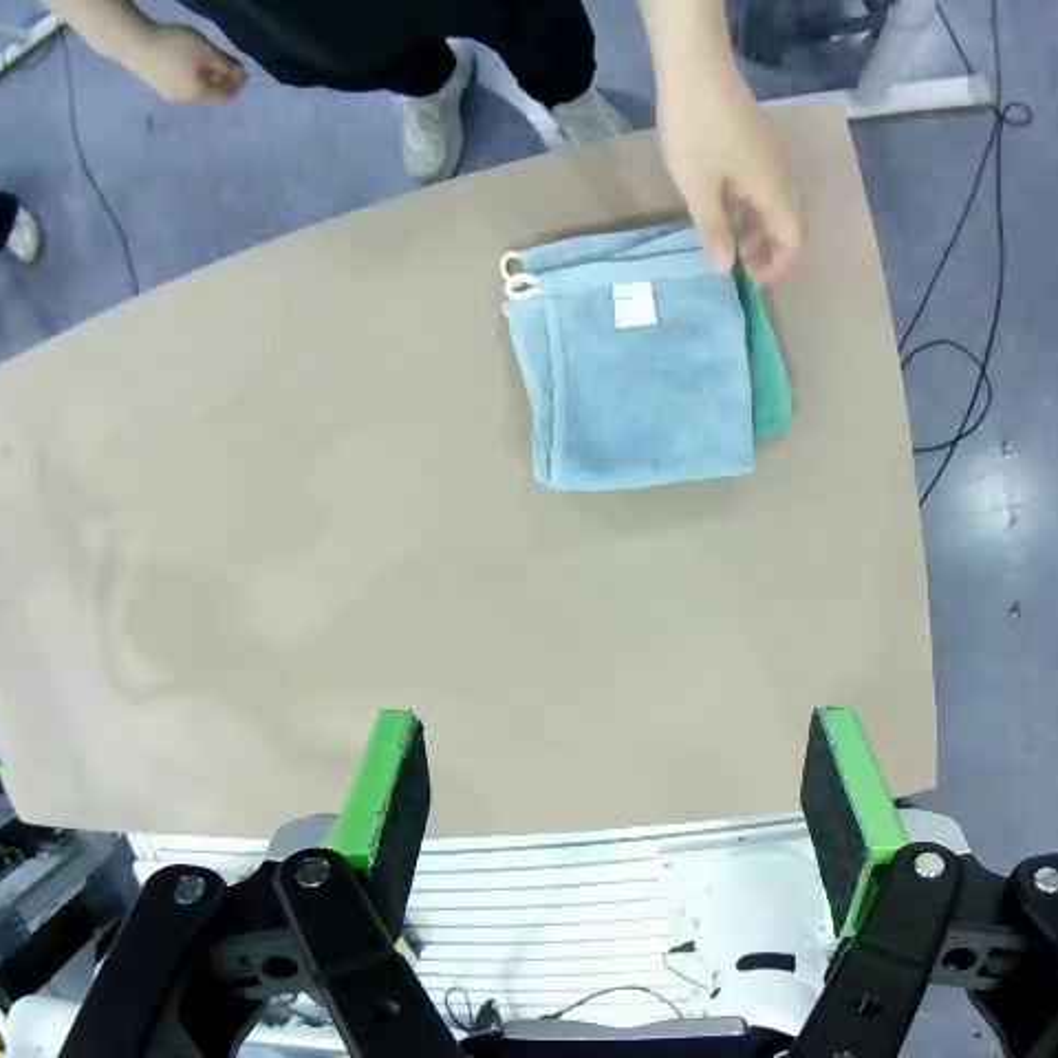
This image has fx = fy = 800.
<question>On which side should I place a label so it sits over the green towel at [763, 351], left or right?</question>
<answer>right</answer>
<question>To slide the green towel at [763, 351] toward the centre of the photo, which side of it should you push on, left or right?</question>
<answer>right</answer>
